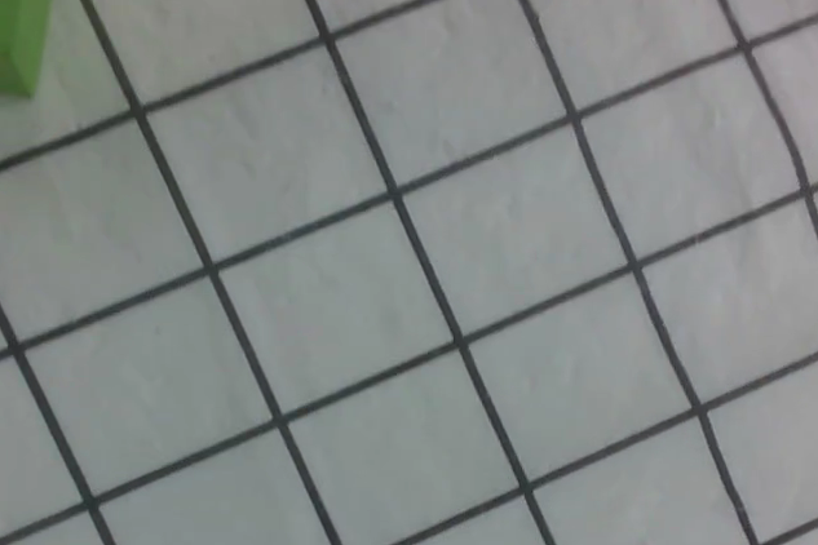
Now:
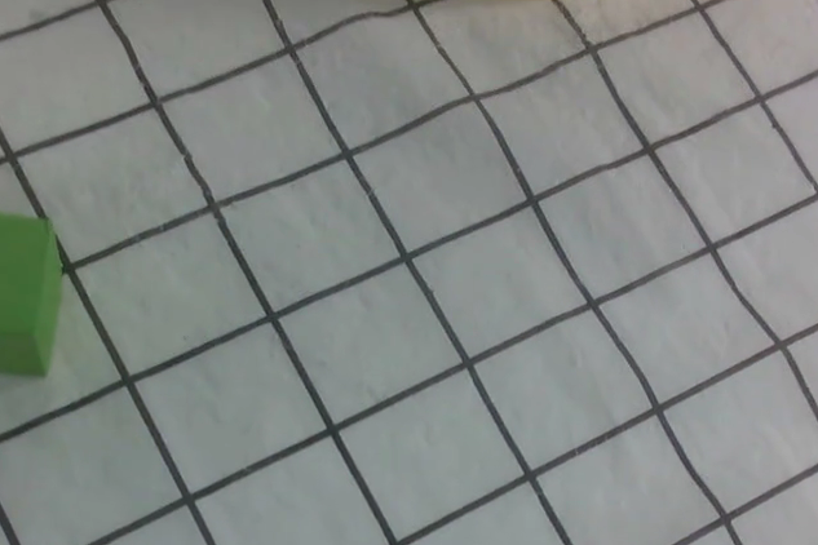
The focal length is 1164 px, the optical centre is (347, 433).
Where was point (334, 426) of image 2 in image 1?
[396, 189]
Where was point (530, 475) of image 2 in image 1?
[635, 266]
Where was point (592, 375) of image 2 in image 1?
[731, 142]
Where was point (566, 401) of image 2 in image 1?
[691, 170]
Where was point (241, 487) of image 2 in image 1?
[276, 258]
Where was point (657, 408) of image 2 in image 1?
[805, 191]
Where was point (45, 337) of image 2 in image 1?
[30, 51]
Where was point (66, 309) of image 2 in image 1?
[59, 10]
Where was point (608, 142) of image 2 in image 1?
out of view
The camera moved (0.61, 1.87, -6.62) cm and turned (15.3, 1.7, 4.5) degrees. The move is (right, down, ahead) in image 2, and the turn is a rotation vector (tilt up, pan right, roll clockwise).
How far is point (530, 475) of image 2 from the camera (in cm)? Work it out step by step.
Same point in image 1: (635, 266)
Lens distortion: small
With the camera's turn undone = (635, 266) rotated by (-15.3, -1.7, -4.5) degrees = (596, 558)
Parallax in y = 558 − 475 = 83 px
Pixels from centre = 558 − 433 = 125 px
Depth = (focal length × move down − pixels from centre × move ahead) ÷ parallax = (1164 × 1.87 − 125 × (-6.62)) ÷ 83 = (2176.68 − (-827.5)) ÷ 83 = 3004.18 ÷ 83 = 36.2 cm
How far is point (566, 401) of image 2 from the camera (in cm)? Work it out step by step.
Same point in image 1: (691, 170)
Lens distortion: small
With the camera's turn undone = (691, 170) rotated by (-15.3, -1.7, -4.5) degrees = (636, 462)
Parallax in x = 636 − 566 = 70 px
Pixels from centre = 636 − 347 = 289 px
Depth = (focal length × move right − pixels from centre × move ahead) ÷ parallax = (1164 × 0.61 − 289 × (-6.62)) ÷ 70 = (710.04 − (-1913.18)) ÷ 70 = 2623.22 ÷ 70 = 37.5 cm
